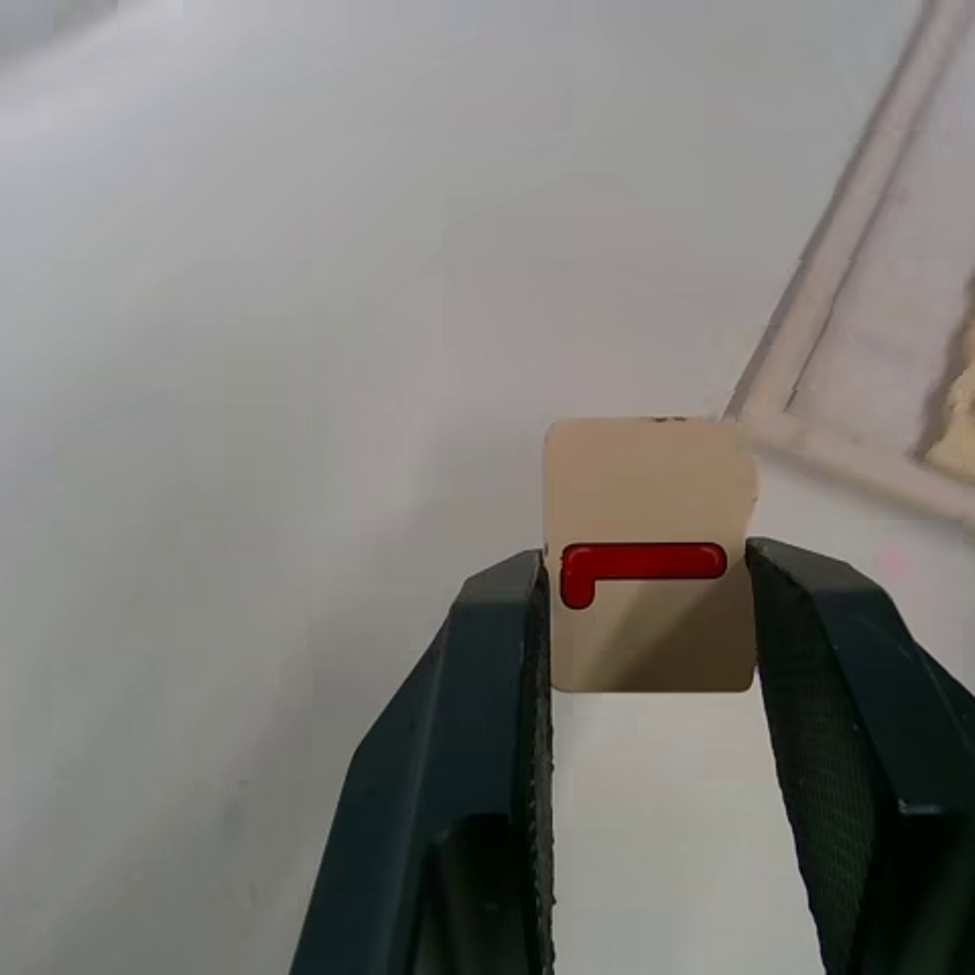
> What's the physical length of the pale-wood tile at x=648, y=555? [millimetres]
34 millimetres.
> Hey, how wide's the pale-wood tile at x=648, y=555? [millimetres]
24 millimetres.
